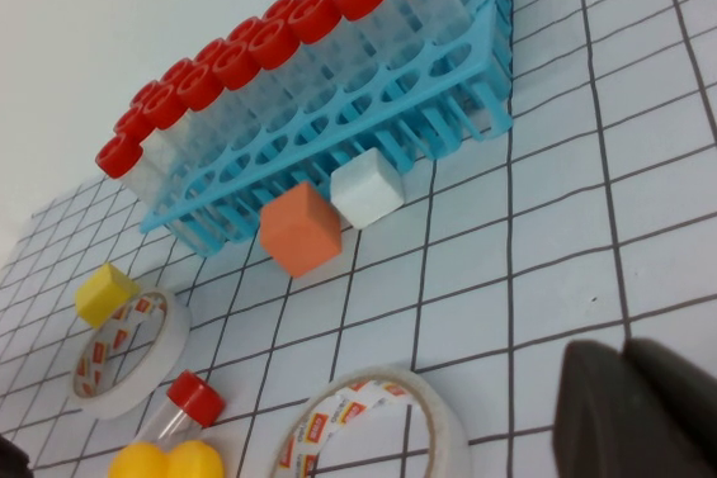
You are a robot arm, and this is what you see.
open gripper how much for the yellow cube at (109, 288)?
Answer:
3.8 centimetres.
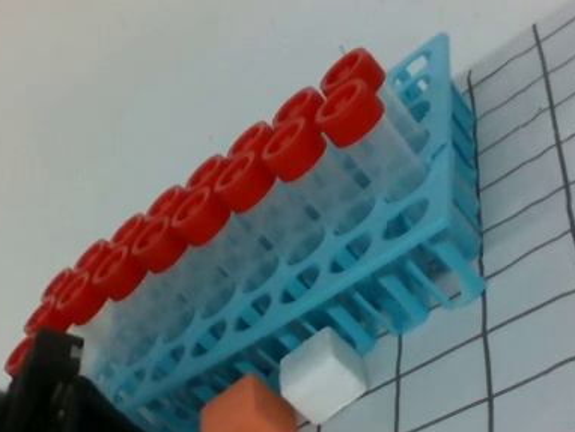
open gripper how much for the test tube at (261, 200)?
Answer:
2.6 centimetres.
